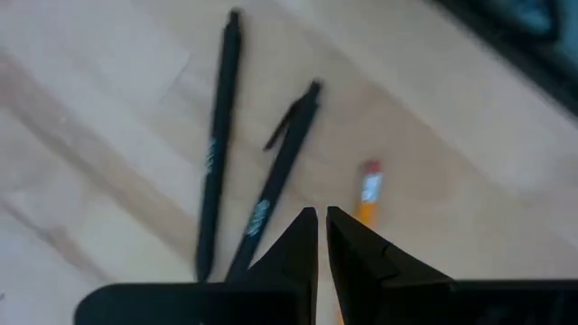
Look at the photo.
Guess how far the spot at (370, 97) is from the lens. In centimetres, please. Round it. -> About 13 cm.
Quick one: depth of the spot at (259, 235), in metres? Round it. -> Depth: 0.14 m.
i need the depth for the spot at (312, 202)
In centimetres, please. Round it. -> 14 cm or so.
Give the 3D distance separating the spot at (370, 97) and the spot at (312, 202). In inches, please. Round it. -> That's roughly 2 in.
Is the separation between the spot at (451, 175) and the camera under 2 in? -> Nope.
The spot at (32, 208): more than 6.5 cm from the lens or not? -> Yep.
